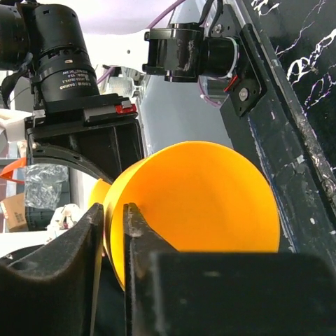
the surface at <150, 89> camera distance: 0.954 m
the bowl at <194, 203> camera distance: 0.158 m
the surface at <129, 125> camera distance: 0.283 m
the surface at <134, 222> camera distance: 0.109 m
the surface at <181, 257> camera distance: 0.034 m
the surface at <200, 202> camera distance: 0.159 m
